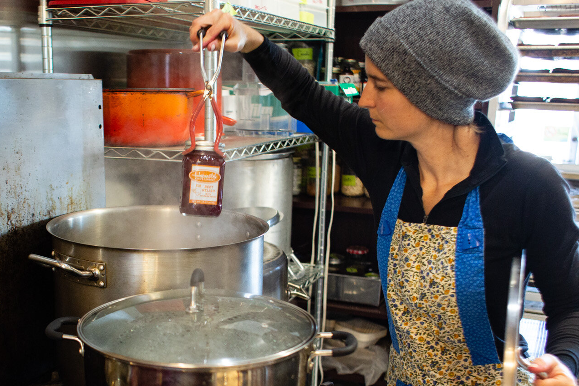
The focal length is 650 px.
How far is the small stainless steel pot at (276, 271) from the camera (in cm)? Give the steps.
Edges: (275, 245), (275, 298)
True size ≈ 16.8 cm
Size in pixels = 298 - 245 = 53 px
Depth = focal length * true size / size in pixels = 650 * 16.8 / 53 = 206.0 cm
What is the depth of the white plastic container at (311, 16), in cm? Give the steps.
Edges: (299, 12), (327, 17)
True size ≈ 11.7 cm
Size in pixels = sqrt((327 - 299)^2 + (17 - 12)^2) = 28 px
Depth = focal length * true size / size in pixels = 650 * 11.7 / 28 = 271.6 cm
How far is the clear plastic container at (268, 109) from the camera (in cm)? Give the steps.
Edges: (236, 120), (296, 120)
True size ≈ 23.8 cm
Size in pixels = 296 - 236 = 60 px
Depth = focal length * true size / size in pixels = 650 * 23.8 / 60 = 257.8 cm
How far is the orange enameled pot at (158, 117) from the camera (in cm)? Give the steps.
Edges: (102, 92), (202, 92)
True size ≈ 29.5 cm
Size in pixels = 202 - 102 = 100 px
Depth = focal length * true size / size in pixels = 650 * 29.5 / 100 = 191.8 cm
